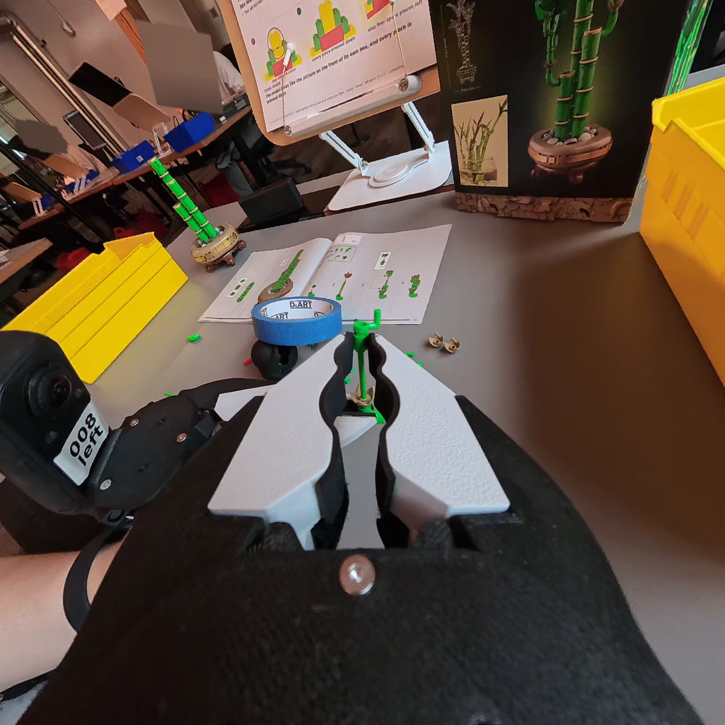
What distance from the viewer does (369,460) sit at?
250mm

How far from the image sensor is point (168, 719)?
3.7 centimetres

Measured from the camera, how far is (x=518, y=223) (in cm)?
35.3

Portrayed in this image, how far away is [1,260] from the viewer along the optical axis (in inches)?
56.89

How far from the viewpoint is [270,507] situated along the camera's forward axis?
0.064 meters

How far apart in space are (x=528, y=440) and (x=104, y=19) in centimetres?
723.3

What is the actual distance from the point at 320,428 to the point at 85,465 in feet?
0.546

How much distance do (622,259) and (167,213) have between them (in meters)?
4.825

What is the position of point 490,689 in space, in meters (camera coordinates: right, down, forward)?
(0.016, 0.042, 0.039)

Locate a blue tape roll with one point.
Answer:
(296, 320)

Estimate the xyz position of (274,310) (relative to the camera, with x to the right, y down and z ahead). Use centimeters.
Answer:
(-10.5, -6.2, 36.2)

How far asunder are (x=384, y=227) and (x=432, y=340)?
25.4 cm

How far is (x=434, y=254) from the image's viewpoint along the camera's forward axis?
14.89 inches

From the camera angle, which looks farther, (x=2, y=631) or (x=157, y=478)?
(x=2, y=631)

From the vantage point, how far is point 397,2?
13.32 inches

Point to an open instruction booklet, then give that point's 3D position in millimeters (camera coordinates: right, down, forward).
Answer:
[345, 270], at (-24, -128, 424)

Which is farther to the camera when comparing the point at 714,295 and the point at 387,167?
the point at 387,167

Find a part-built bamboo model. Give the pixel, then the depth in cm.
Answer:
(208, 235), 57.2 cm

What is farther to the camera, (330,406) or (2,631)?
(2,631)

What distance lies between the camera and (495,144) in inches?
12.55
